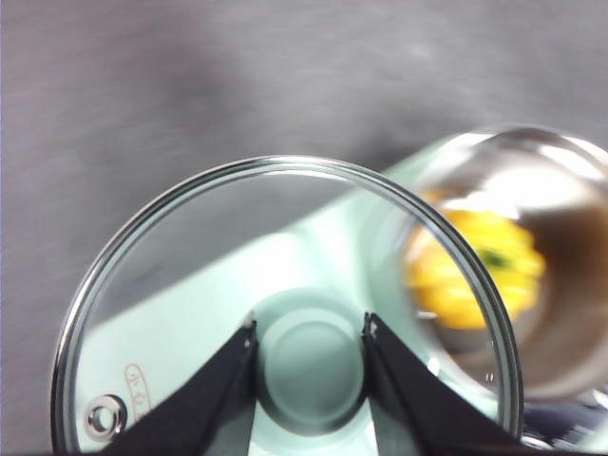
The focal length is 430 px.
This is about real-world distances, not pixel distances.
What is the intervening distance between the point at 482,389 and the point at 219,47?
0.348m

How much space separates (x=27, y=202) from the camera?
0.350 meters

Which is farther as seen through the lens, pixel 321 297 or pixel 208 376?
pixel 321 297

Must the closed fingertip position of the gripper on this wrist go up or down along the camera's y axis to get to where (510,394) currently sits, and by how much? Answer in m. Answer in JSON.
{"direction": "down", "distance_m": 0.027}

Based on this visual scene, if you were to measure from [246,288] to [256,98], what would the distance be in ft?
0.644

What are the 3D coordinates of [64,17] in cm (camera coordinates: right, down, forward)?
(-22.0, -18.8, 38.5)

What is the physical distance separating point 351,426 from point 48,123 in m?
0.367

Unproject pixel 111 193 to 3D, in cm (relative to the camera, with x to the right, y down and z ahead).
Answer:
(-16.5, -2.9, 35.9)

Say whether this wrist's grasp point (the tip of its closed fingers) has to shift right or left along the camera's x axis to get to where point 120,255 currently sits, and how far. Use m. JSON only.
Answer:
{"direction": "left", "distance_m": 0.065}

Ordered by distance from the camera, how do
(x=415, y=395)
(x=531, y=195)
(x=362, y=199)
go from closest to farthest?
(x=415, y=395) < (x=531, y=195) < (x=362, y=199)

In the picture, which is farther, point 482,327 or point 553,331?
point 553,331

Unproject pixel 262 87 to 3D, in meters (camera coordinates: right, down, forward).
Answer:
(-0.044, -0.128, 0.393)

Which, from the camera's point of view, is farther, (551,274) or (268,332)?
(551,274)

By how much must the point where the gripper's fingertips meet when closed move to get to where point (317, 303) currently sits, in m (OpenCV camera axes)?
(0.001, -0.010, -0.009)

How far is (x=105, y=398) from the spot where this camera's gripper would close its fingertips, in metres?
0.068

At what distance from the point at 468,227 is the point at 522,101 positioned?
0.216 meters

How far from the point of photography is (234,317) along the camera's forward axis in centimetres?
26.6

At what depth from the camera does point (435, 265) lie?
10.32 inches

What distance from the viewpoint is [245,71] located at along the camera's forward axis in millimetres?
394

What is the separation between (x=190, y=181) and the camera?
154 millimetres

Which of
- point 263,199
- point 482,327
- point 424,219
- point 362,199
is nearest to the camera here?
point 424,219

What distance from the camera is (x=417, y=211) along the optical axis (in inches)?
6.47

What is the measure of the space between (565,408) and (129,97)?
1.384 ft

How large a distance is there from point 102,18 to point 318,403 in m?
0.411

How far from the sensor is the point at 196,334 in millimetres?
262

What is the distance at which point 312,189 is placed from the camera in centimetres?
37.5

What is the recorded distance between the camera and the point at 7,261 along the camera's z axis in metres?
0.340
